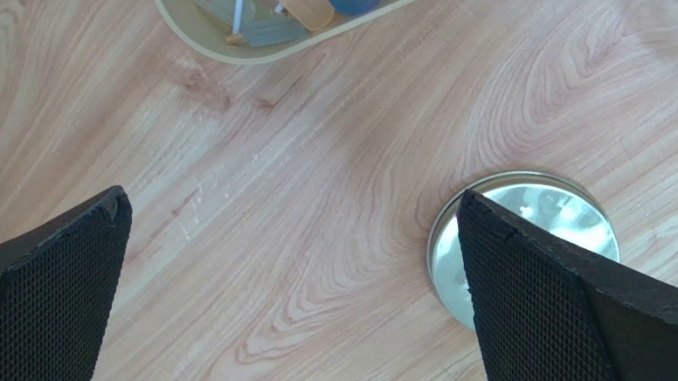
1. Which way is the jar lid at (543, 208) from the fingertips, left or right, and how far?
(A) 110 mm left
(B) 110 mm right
(B)
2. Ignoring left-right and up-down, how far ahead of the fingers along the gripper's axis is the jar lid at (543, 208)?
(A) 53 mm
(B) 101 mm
(A)
